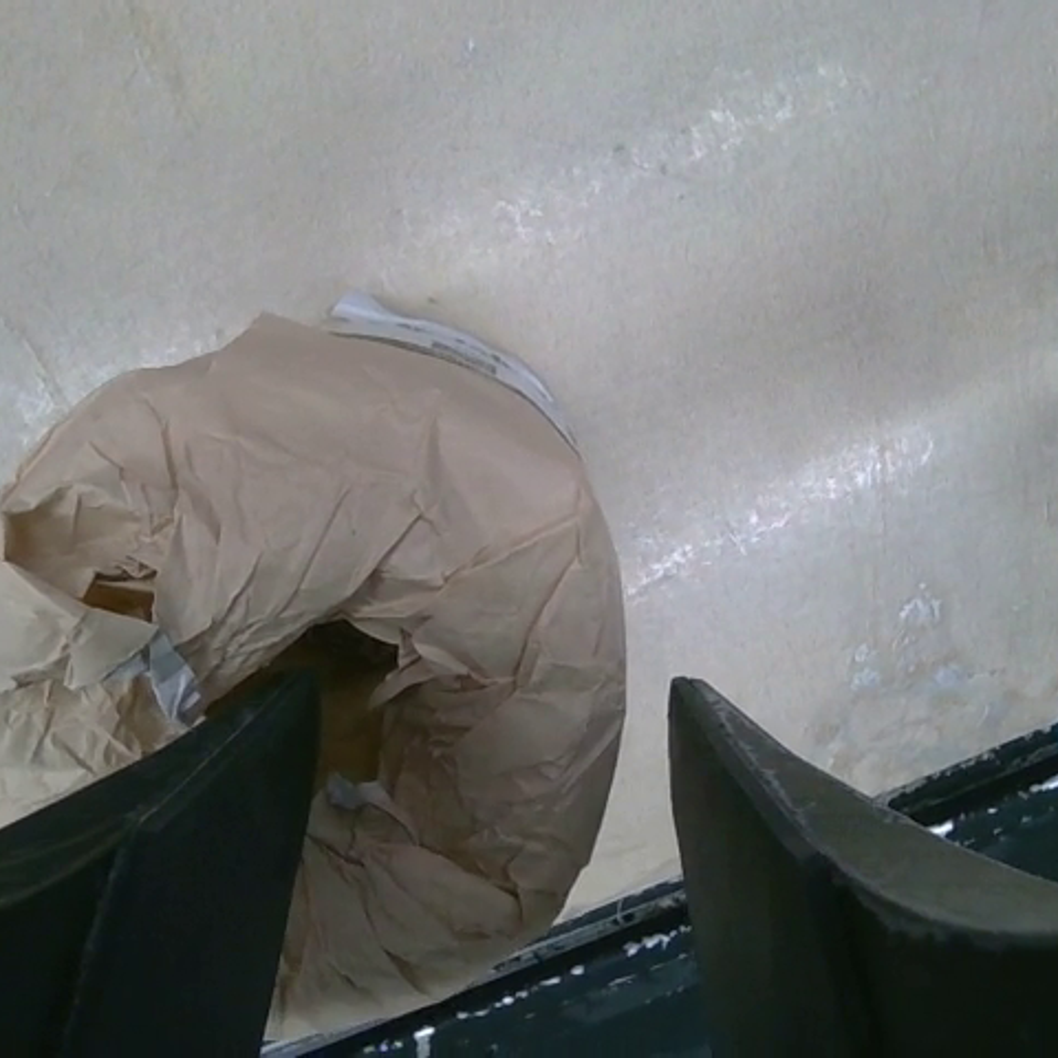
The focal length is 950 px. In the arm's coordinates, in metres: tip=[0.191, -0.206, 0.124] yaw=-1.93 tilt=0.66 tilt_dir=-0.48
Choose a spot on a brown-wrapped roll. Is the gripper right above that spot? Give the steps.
Brown-wrapped roll: at (344, 530)
Going straight down, the gripper lands at: (492, 690)
Gap right in the picture ≈ -0.019 m
Gap up in the picture ≈ 0.029 m
Picture right, in the arm's axes = (cos(yaw), sin(yaw)) = (cos(-1.93), sin(-1.93)) = (-0.352, -0.936)
Picture up, in the arm's axes = (-sin(yaw), cos(yaw)) = (0.936, -0.352)
Move = gap right × picture right + gap up × picture up = -0.019 × (-0.352, -0.936) + 0.029 × (0.936, -0.352) = (0.034, 0.008) m
Goal = tip + move = (0.191, -0.206) + (0.034, 0.008) = (0.225, -0.198) m
Length of the move = √(0.034² + 0.008²) = 0.035 m
Lined up (within 0.02 m)? 0.035 ≥ 0.02, so no
